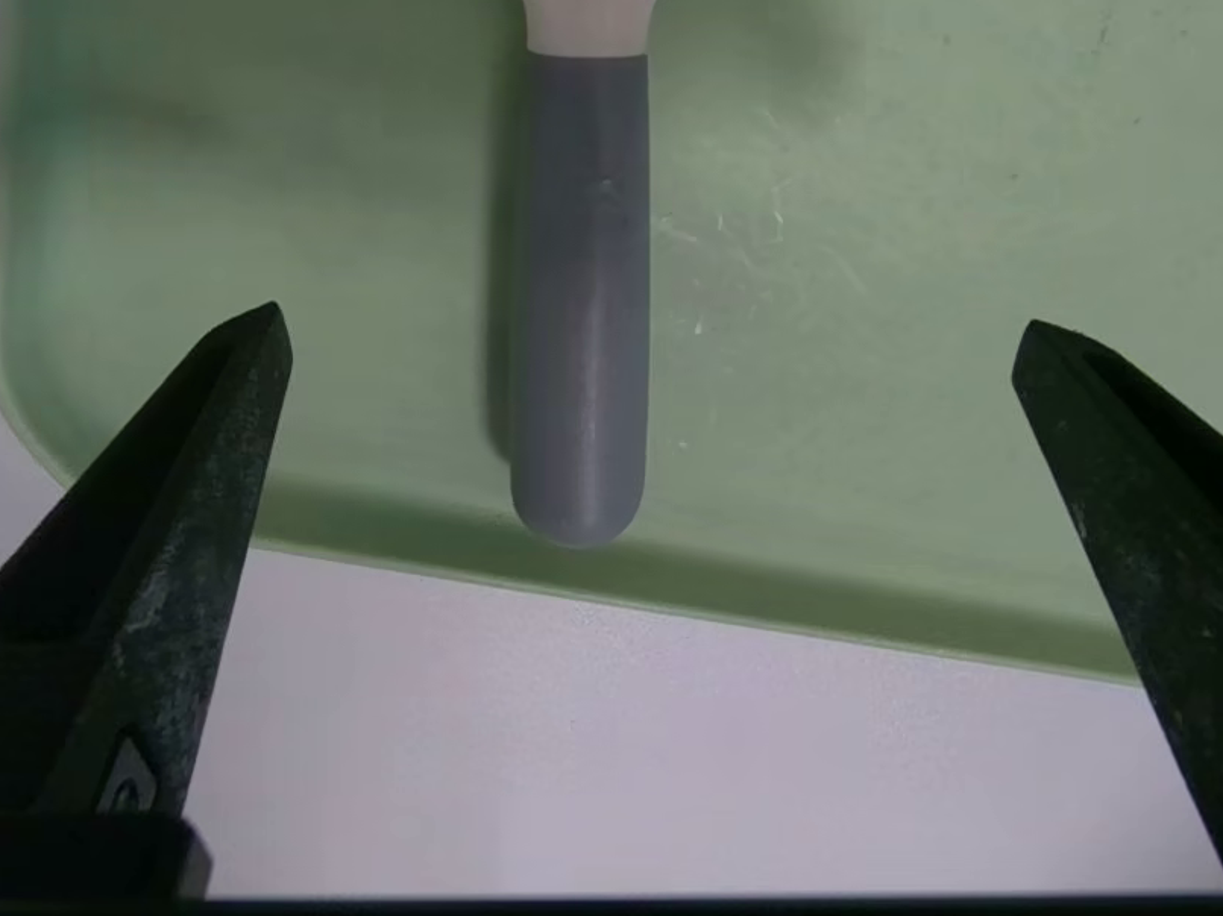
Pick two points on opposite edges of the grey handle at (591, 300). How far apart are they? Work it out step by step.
Real span: about 2.1 cm
Edge pixels: (517, 299), (648, 302)
Span in the image = sqrt((648 - 517)^2 + (302 - 299)^2) = 131 px
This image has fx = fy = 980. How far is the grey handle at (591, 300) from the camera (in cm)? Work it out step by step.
Distance from the camera = focal length * real span / span in the image = 980 * 2.1 / 131 = 15.7 cm
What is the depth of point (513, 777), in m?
0.233
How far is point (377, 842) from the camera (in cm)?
23.7
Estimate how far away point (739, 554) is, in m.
0.208
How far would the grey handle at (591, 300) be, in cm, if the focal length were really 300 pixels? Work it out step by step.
Distance from the camera = focal length * real span / span in the image = 300 * 2.1 / 131 = 4.8 cm
